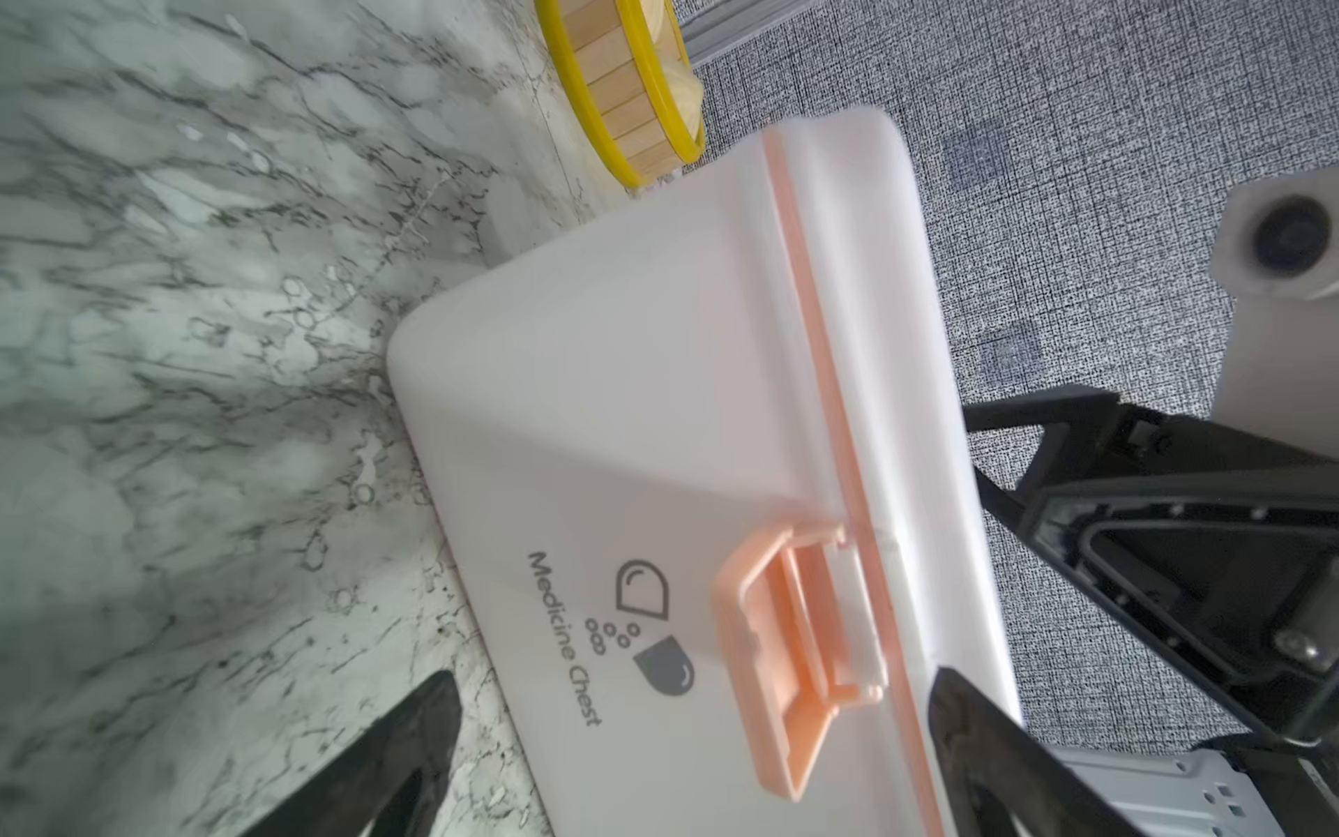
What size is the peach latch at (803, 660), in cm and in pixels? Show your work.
True size ~ 4.7 cm
Endpoints: (771, 525), (822, 739)
Size in the image = sqrt((822 - 771)**2 + (739 - 525)**2) = 220 px
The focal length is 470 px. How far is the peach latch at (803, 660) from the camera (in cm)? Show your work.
Depth = focal length * true size / size in the image = 470 * 4.7 / 220 = 10.0 cm
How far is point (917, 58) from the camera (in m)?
0.583
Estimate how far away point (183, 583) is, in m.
0.092
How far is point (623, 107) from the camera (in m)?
0.320
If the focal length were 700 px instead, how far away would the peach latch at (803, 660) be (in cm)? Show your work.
Depth = focal length * true size / size in the image = 700 * 4.7 / 220 = 15.0 cm
